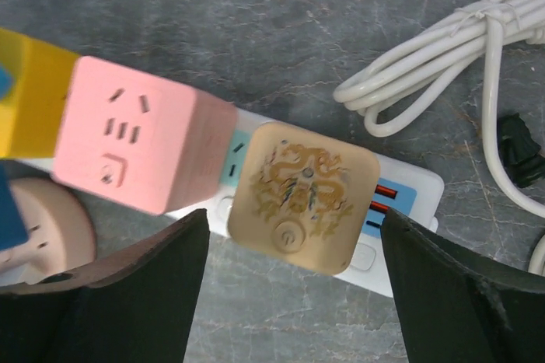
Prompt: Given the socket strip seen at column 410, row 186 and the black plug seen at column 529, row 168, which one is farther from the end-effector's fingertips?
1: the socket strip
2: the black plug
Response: 2

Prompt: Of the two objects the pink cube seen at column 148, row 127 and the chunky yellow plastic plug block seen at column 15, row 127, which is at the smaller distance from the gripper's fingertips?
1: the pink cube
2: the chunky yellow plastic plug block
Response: 1

